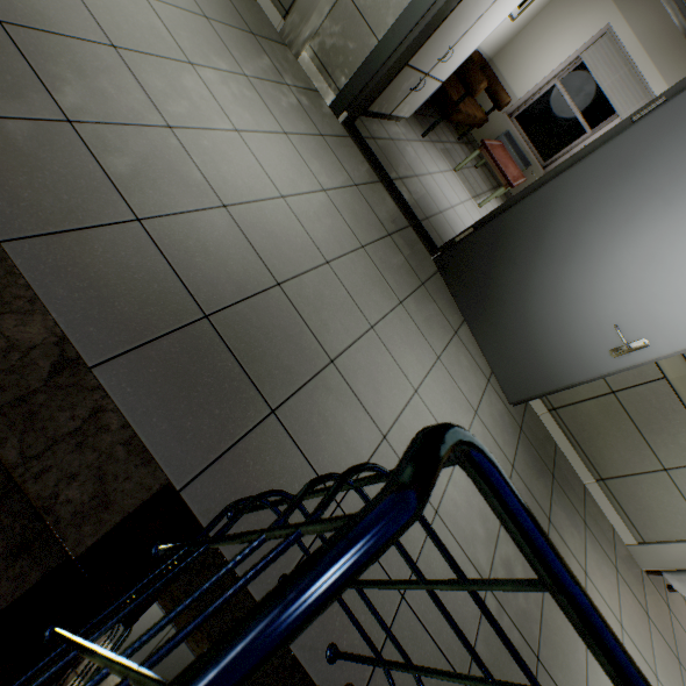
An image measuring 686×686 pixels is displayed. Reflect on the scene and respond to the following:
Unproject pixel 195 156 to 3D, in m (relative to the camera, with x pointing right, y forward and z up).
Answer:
(-0.79, 1.95, 1.00)

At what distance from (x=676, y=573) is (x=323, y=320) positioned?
420 cm

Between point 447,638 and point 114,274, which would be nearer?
point 114,274

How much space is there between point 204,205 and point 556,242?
8.20ft

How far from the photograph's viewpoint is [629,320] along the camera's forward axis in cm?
263

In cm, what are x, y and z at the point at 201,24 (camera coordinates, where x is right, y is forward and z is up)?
(-99, 253, 223)

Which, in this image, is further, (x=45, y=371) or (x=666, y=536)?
(x=666, y=536)

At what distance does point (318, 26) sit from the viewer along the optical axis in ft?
10.4

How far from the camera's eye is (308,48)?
10.9 ft

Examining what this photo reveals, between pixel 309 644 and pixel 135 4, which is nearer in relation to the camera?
pixel 309 644

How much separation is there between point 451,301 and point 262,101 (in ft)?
7.32

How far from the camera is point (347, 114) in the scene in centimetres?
337

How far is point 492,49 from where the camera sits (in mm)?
6236

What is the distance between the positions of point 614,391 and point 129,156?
3.87 m

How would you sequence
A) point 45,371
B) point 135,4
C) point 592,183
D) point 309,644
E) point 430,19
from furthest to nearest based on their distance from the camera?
1. point 430,19
2. point 592,183
3. point 135,4
4. point 309,644
5. point 45,371

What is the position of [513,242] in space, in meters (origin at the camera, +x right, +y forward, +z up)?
(1.36, 3.00, 0.81)

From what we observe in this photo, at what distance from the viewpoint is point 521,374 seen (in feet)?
10.3

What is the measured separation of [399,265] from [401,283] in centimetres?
19

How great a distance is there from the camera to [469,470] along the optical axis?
711mm

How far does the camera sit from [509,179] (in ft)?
17.2

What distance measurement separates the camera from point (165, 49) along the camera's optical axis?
2150 millimetres

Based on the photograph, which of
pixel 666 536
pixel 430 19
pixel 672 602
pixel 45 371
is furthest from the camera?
pixel 672 602

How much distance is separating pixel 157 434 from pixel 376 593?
44.1 inches
